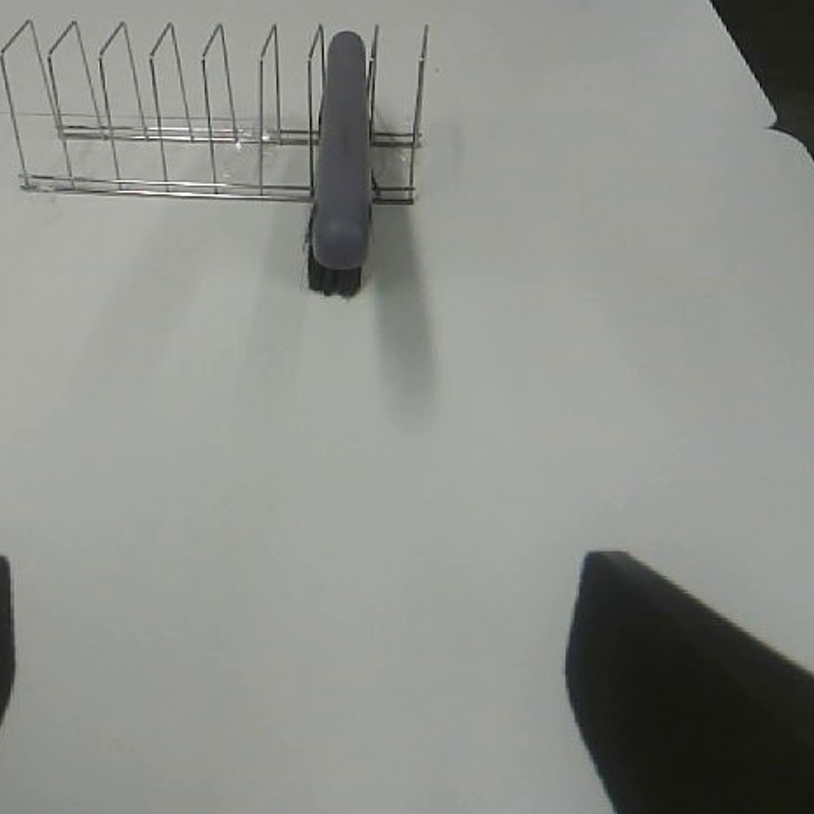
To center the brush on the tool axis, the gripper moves 0.038 meters to the right and 0.017 meters up.
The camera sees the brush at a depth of 0.503 meters.
